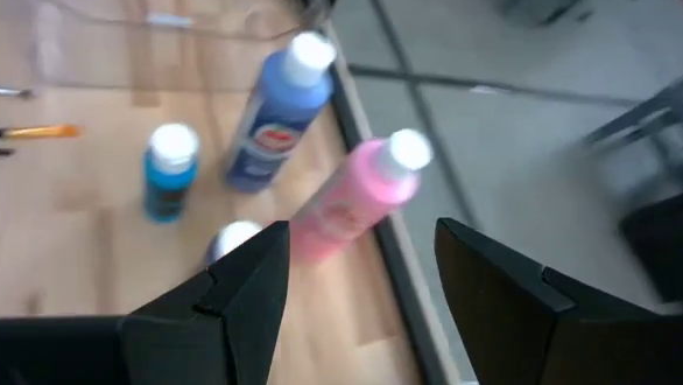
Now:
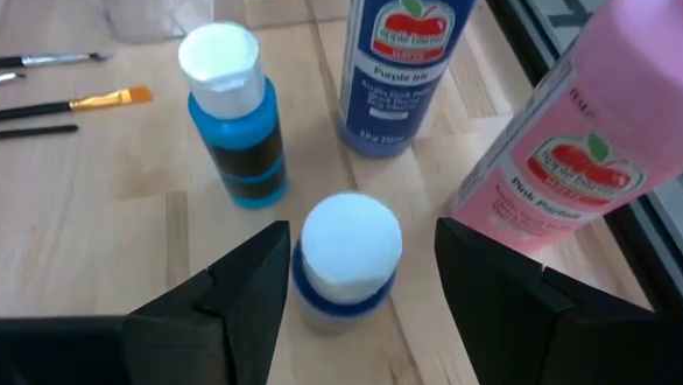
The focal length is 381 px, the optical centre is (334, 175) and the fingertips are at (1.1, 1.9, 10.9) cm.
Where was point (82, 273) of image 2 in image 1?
[24, 268]
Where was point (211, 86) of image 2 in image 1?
[170, 162]
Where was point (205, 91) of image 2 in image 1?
[165, 163]
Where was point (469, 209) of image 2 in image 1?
[300, 228]
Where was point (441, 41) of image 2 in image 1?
[290, 143]
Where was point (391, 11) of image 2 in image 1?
[267, 128]
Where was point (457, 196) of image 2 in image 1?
[294, 220]
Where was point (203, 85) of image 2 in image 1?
[166, 160]
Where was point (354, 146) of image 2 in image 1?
[233, 184]
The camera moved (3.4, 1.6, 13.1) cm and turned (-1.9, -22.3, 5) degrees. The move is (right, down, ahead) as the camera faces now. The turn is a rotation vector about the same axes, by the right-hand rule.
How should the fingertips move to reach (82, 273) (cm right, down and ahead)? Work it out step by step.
Match in image 1: (24, 268)
Lens distortion: small
Without the rotation = (24, 268) rotated by (1.9, 22.3, -5) degrees = (226, 254)
Disparity in x = 226 - 82 = 144 px
Pixels from centre = 226 - 334 = -108 px
Depth = (focal length * move right - pixels from centre * move ahead) / disparity = (381 * 3.4 - (-108) * 13.1) / 144 = (1295.4 - (-1414.8)) / 144 = 2710.2 / 144 = 18.8 cm
Right of the camera ≈ -12.6 cm
Down from the camera ≈ 4.9 cm
Offset = (right, down, depth) - fingertips = (-12.6, 4.9, 18.8) - (1.1, 1.9, 10.9) = (-13.7, 3.0, 7.9) cm
Between the fingers? no
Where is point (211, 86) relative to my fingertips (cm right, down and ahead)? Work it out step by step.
Match in image 1: (170, 162)
Lens distortion: small
Without the rotation = (170, 162) rotated by (1.9, 22.3, -5) degrees = (326, 158)
Disparity in x = 326 - 211 = 115 px
Pixels from centre = 326 - 334 = -8 px
Depth = (focal length * move right - pixels from centre * move ahead) / disparity = (381 * 3.4 - (-8) * 13.1) / 115 = (1295.4 - (-104.8)) / 115 = 1400.2 / 115 = 12.2 cm
Right of the camera = (x - centre x) * depth / focal length = (211 - 334) * 12.2 / 381 = -3.9 cm
Down from the camera = (y - centre y) * depth / focal length = (86 - 175) * 12.2 / 381 = -2.8 cm
Offset = (right, down, depth) - fingertips = (-3.9, -2.8, 12.2) - (1.1, 1.9, 10.9) = (-5.0, -4.7, 1.3) cm
Between the fingers? no
